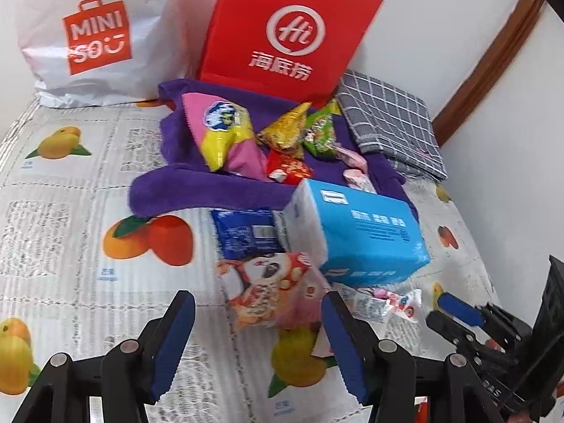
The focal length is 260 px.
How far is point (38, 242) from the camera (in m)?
0.17
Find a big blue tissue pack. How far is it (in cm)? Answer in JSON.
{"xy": [363, 238], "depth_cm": 21.4}
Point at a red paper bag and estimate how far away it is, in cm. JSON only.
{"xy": [289, 23], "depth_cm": 27.1}
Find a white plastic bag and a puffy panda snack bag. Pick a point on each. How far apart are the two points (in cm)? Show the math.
White plastic bag: at (85, 48), depth ≈ 20.4 cm
Puffy panda snack bag: at (279, 289), depth ≈ 16.9 cm
Offset across the image ≈ 35.2 cm
Depth offset = 20.4 - 16.9 = 3.5 cm
Total distance = √(offset across the image² + depth offset²) = √(35.2² + 3.5²) = 35.4 cm
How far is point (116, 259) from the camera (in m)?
0.19
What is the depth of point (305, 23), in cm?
27.0
